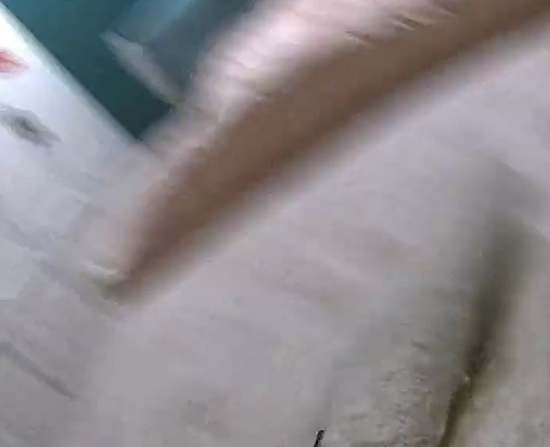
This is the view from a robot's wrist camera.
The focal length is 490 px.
### The surface at <9, 436> is how far from the camera in m? Just the number.
1.207

### need distance the surface at <27, 305> to the surface at <169, 204>
I need it in m. Just the number.
0.840

### Which lies at a shorter distance from the camera: the surface at <294, 150> or the surface at <27, 305>?
surface at <294, 150>

### How far does the surface at <291, 357> lie from the point of view of this shot in m? Just the number.
0.456

### Let me know the depth of the surface at <464, 180>. I need it in m. Just the number.
0.458

